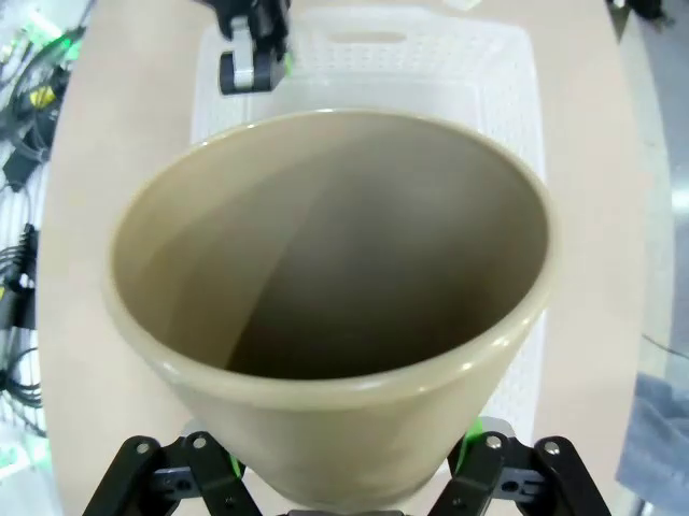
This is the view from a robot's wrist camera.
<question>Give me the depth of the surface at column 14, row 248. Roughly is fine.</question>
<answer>42cm</answer>
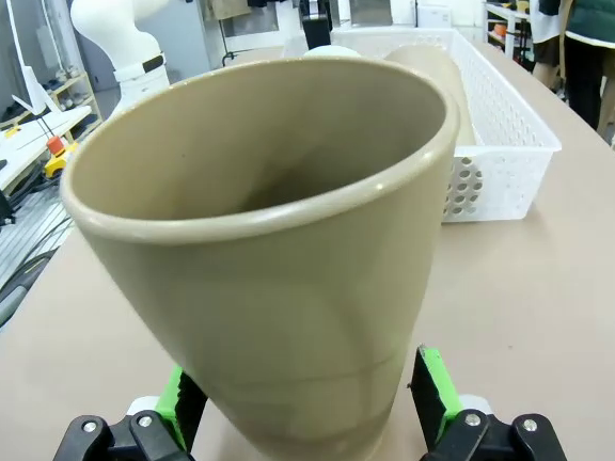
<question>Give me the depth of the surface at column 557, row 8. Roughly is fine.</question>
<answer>135cm</answer>
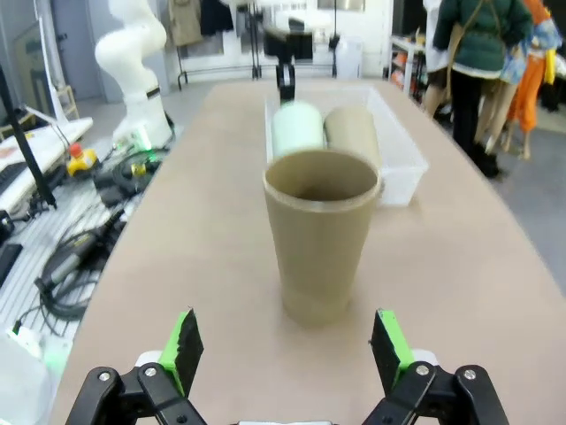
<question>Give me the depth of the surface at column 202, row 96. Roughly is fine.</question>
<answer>335cm</answer>
